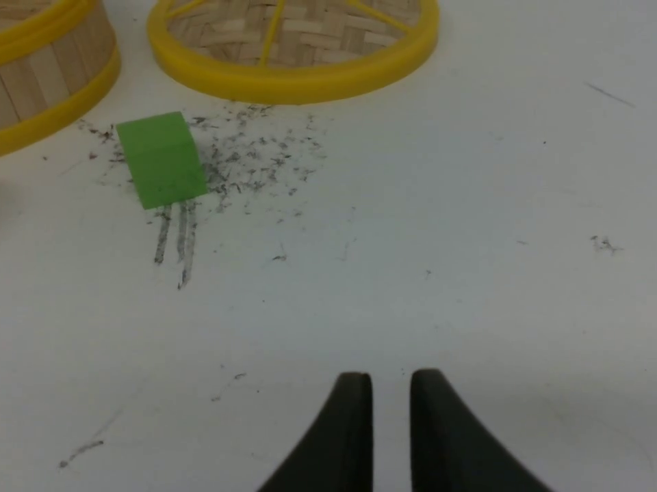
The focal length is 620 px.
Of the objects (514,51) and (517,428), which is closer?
(517,428)

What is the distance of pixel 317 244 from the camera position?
1.026 ft

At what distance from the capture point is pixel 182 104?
16.54 inches

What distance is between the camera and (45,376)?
0.26 meters

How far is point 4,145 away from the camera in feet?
1.25

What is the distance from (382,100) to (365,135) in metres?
0.04

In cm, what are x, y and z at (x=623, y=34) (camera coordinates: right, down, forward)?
(22.8, -16.3, 47.2)

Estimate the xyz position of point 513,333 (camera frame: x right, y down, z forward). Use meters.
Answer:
(0.080, 0.038, 0.265)

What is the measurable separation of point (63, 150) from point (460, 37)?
295 millimetres

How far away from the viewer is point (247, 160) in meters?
0.37

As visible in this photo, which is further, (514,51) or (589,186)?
(514,51)

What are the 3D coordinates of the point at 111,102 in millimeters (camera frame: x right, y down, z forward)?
(-143, -95, 423)

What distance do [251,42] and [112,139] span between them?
11.5cm

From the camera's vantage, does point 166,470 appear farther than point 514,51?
No

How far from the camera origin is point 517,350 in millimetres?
258

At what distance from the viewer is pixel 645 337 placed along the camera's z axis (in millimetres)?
260

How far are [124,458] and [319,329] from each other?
92mm

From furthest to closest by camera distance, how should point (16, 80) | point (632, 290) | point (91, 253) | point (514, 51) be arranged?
point (514, 51) → point (16, 80) → point (91, 253) → point (632, 290)

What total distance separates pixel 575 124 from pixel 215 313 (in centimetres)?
25.3

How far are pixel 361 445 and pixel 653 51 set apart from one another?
1.518ft

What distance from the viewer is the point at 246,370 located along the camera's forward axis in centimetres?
25.9

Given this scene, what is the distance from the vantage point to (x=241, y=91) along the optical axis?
414 millimetres

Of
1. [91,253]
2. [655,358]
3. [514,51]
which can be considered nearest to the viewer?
[655,358]
